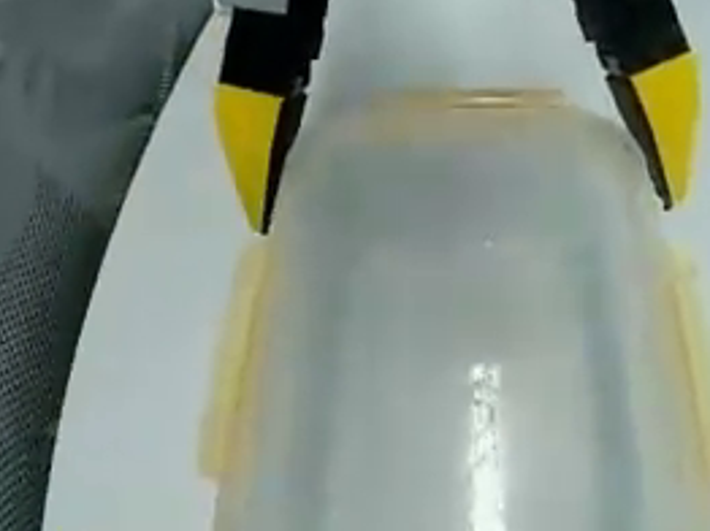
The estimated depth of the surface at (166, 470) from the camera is 20 centimetres.
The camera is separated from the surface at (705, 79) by 27 centimetres.
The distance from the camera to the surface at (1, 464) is 21 centimetres.
